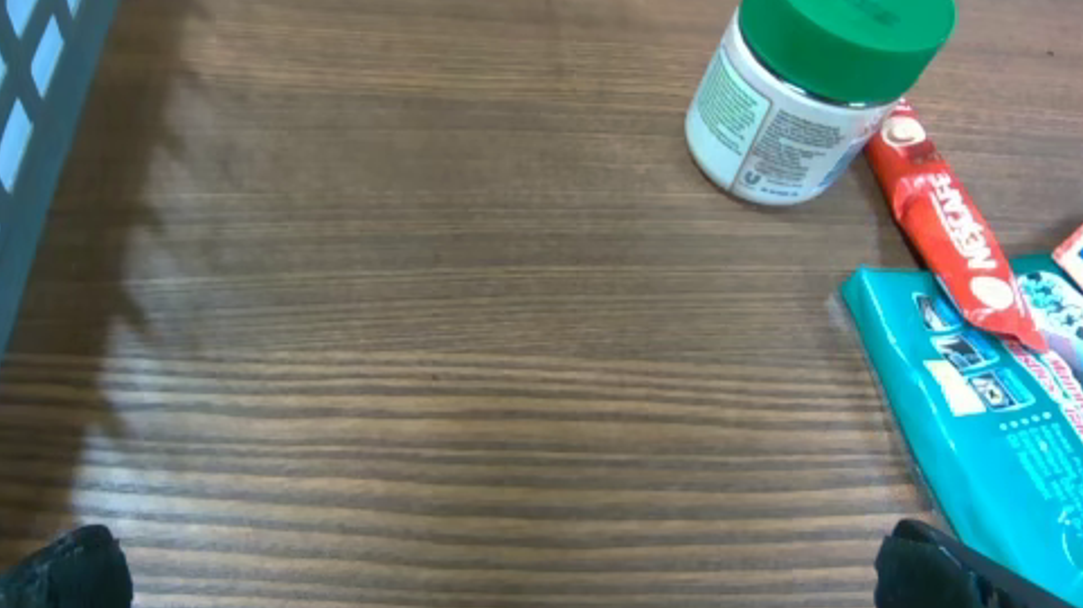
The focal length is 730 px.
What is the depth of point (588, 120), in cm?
30.9
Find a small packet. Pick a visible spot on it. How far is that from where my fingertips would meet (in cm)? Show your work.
Where the fingertips would meet: at (501, 563), depth ~ 9.5 cm
Small packet: at (933, 206), depth ~ 29.0 cm
Forward = object depth - fingertip depth = 29.0 - 9.5 = 19.5 cm
Right of the fingertips ~ 17.0 cm
Down from the fingertips ~ -7.3 cm
Distance = sqrt(forward**2 + right**2 + down**2) = sqrt(19.5**2 + 17.0**2 + (-7.3)**2) = 26.9 cm
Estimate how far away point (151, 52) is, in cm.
29.5
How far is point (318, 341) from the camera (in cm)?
24.3
